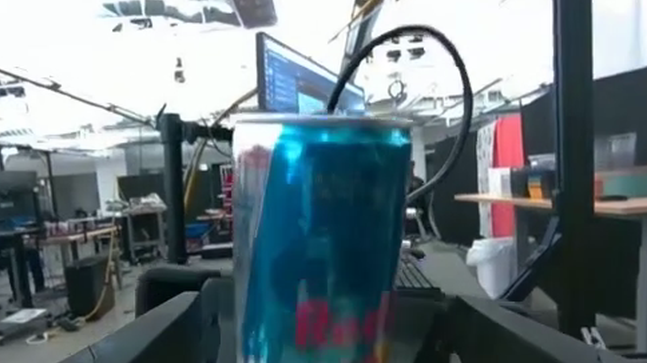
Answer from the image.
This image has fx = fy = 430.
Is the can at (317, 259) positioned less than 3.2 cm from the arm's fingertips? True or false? True
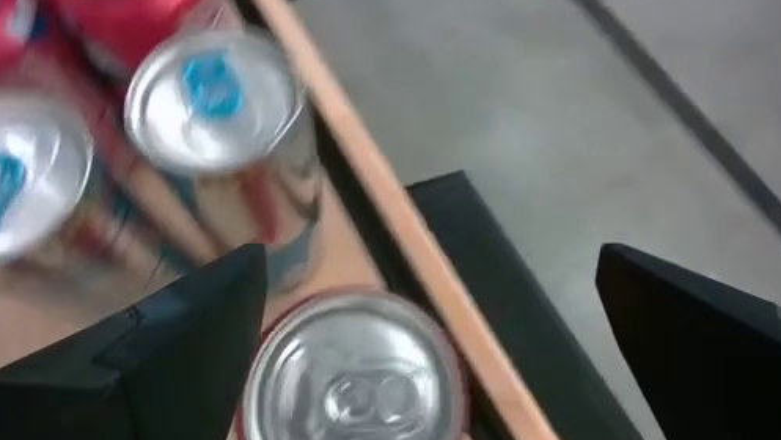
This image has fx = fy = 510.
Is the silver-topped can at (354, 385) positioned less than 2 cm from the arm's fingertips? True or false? False
